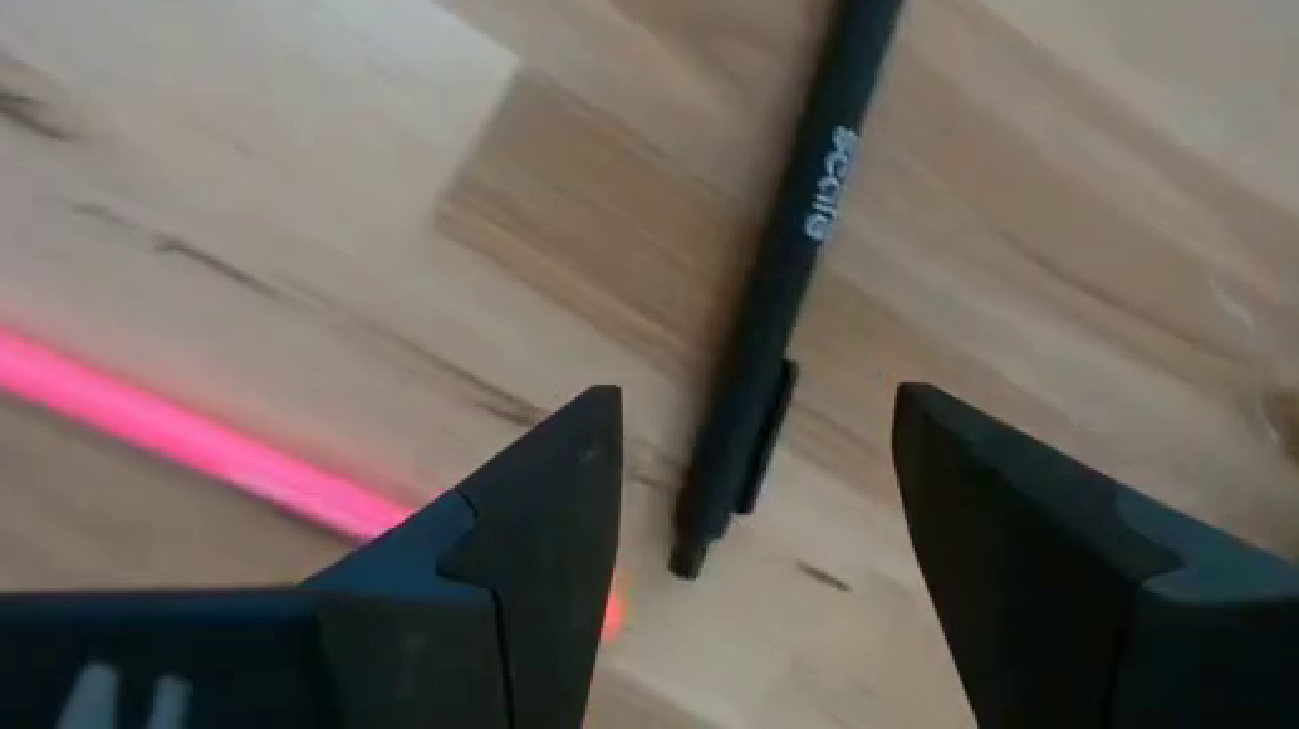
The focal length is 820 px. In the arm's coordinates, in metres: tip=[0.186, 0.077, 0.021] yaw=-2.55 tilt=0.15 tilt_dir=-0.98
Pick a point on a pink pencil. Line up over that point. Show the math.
Pink pencil: pixel (99, 400)
Spot straight below the gripper: (752, 349)
Gap right in the image ~ -0.113 m
Gap up in the image ~ -0.008 m
Image right, in the arm's axes = (cos(yaw), sin(yaw)) = (cos(-2.55), sin(-2.55)) = (-0.830, -0.558)
Image up, in the arm's axes = (-sin(yaw), cos(yaw)) = (0.558, -0.830)
Move = gap right * image right + gap up * image up = -0.113 * (-0.830, -0.558) + (-0.008) * (0.558, -0.830) = (0.089, 0.070) m
New position = tip + move = (0.186, 0.077) + (0.089, 0.070) = (0.275, 0.147) m
Distance to move = sqrt(0.089**2 + 0.070**2) = 0.113 m
Lined up before moving (within 0.02 m)? 0.113 >= 0.02, so no
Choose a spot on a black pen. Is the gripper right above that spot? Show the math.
Black pen: pixel (822, 202)
Spot straight below the gripper: (752, 349)
Gap right in the image ~ 0.010 m
Gap up in the image ~ 0.026 m
Image right, in the arm's axes = (cos(yaw), sin(yaw)) = (cos(-2.55), sin(-2.55)) = (-0.830, -0.558)
Image up, in the arm's axes = (-sin(yaw), cos(yaw)) = (0.558, -0.830)
Move = gap right * image right + gap up * image up = 0.010 * (-0.830, -0.558) + 0.026 * (0.558, -0.830) = (0.006, -0.027) m
New position = tip + move = (0.186, 0.077) + (0.006, -0.027) = (0.192, 0.050) m
Distance to move = sqrt(0.006**2 + (-0.027)**2) = 0.028 m
Lined up (within 0.02 m)? 0.028 >= 0.02, so no
